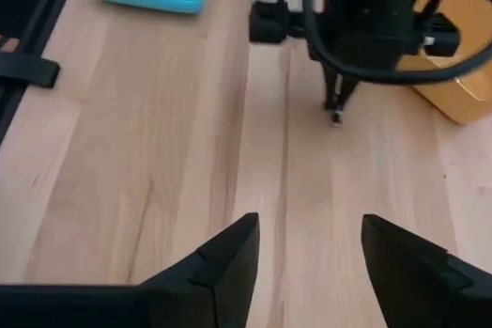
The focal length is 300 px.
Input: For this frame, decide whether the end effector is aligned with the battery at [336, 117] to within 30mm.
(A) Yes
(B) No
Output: B
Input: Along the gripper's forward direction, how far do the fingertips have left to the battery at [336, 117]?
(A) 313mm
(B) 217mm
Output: B
